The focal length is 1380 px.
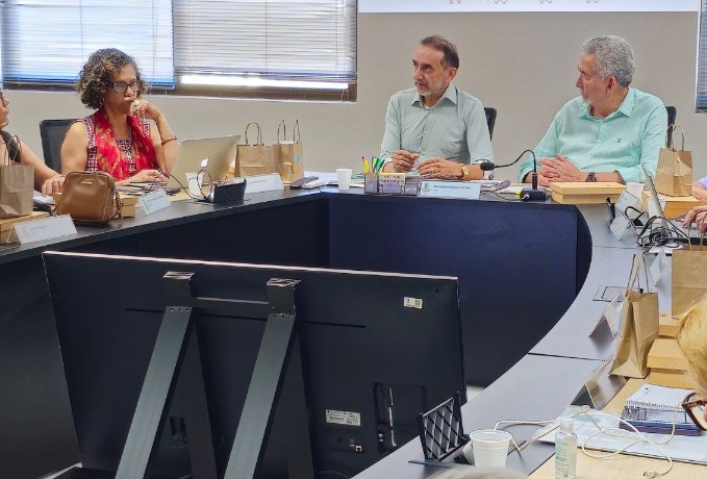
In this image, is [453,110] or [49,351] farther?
[453,110]

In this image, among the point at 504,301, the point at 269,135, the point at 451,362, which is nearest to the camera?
the point at 451,362

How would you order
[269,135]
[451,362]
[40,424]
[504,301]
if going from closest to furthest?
[451,362], [40,424], [504,301], [269,135]

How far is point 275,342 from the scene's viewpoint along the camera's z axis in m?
2.75

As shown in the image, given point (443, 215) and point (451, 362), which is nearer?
point (451, 362)

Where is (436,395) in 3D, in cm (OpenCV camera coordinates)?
(16, 30, 264)

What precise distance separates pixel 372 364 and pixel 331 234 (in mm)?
2749

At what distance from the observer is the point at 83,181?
4410mm

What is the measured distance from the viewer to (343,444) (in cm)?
284

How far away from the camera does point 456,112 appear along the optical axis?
240 inches

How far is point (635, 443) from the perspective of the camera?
237 centimetres

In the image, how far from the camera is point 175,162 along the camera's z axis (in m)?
5.62

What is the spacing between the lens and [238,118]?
7.78 meters

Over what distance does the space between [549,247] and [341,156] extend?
9.11 ft

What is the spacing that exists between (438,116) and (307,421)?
3429mm

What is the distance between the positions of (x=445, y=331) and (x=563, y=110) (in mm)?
3531

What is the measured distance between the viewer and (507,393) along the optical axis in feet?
8.89

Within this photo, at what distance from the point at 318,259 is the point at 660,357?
2.75 meters

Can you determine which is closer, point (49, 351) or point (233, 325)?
point (233, 325)

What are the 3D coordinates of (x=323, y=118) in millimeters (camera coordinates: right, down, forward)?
(-171, -673, 7668)

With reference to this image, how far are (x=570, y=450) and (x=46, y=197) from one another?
3.34m

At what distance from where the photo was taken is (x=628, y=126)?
580 cm

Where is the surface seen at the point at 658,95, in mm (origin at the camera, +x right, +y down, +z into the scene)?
(1579, -748, 7299)
